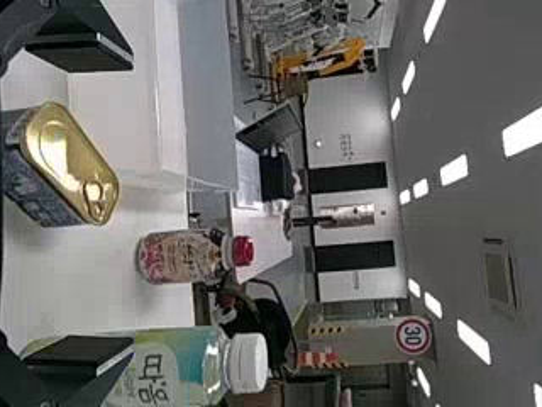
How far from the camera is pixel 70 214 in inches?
11.91

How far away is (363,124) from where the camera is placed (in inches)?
299.03

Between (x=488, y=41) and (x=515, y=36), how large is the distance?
1.767 ft

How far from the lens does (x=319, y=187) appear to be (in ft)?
25.668

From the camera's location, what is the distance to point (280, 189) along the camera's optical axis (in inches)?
62.26

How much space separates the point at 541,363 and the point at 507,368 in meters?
0.738

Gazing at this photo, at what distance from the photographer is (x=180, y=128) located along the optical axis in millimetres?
617

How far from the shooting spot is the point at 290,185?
1628 mm

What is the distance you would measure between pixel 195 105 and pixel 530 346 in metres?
3.901

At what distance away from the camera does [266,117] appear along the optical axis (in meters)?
1.251

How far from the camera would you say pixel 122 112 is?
0.360 m

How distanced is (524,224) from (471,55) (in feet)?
6.796

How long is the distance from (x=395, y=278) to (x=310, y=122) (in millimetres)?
3755

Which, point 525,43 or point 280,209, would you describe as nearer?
point 280,209

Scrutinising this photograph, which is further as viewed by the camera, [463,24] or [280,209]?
[463,24]

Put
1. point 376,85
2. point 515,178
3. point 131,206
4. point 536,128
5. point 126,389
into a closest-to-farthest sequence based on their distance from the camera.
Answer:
point 126,389
point 131,206
point 536,128
point 515,178
point 376,85

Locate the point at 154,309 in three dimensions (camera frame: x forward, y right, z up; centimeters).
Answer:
(49.3, -14.8, -13.7)

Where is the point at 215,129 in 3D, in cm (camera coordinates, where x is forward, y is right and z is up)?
(62.3, -8.9, 12.3)

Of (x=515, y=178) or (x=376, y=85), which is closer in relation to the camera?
(x=515, y=178)

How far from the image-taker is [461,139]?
445.0 cm

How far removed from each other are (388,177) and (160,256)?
24.869 ft

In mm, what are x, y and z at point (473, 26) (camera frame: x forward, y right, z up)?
(3837, 2246, 1974)

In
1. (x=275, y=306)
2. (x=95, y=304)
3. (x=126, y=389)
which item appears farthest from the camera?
(x=275, y=306)
